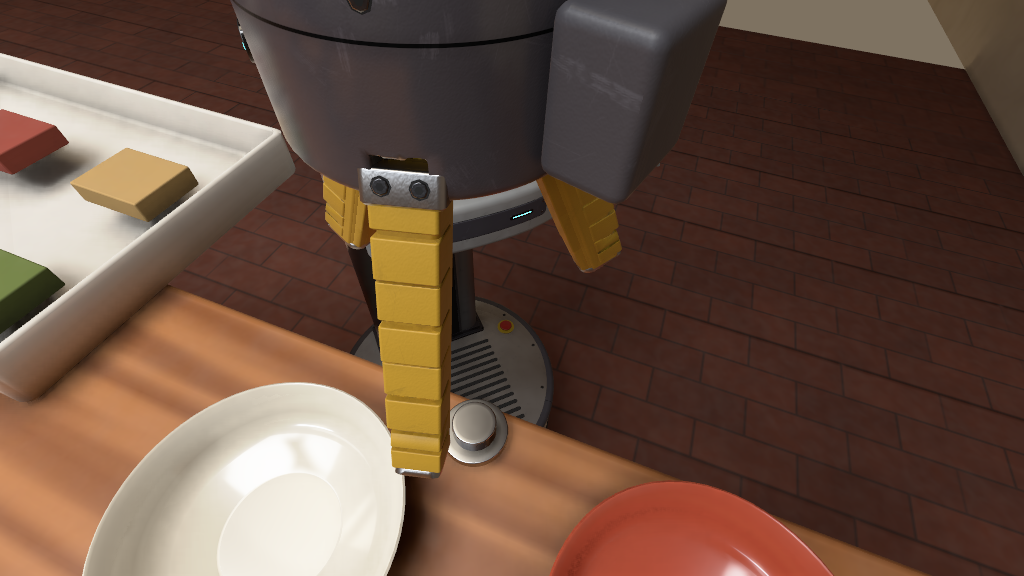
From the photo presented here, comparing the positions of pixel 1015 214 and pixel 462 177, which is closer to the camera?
pixel 462 177

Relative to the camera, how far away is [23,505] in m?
0.34

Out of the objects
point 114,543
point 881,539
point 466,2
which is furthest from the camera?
point 881,539

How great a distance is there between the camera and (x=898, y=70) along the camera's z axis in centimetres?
299.1

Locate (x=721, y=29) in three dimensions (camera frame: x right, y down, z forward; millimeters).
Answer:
(1526, -1883, 3318)

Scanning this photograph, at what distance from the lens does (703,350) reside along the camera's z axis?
1577 mm

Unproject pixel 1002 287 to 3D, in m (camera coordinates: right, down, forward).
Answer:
(1.948, -0.002, 1.809)

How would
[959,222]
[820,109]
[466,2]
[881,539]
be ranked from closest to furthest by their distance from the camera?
[466,2] < [881,539] < [959,222] < [820,109]

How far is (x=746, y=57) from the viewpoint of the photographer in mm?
3040

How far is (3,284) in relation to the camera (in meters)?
0.39

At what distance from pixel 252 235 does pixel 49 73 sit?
128.8 cm

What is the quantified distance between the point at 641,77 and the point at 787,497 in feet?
5.09

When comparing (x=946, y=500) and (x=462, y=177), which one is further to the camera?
(x=946, y=500)

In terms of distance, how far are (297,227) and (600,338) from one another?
1309 millimetres

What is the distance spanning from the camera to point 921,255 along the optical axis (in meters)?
1.91

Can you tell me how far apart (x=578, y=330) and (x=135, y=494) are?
1396 mm

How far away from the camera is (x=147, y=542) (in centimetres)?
30.6

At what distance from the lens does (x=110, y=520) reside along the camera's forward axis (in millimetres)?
290

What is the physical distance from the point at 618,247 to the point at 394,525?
23.5 centimetres

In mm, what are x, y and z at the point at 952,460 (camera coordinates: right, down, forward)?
(1317, 516, 1362)

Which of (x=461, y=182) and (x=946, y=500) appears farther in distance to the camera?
(x=946, y=500)

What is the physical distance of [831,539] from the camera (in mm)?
346

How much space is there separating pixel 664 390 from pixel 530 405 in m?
0.55
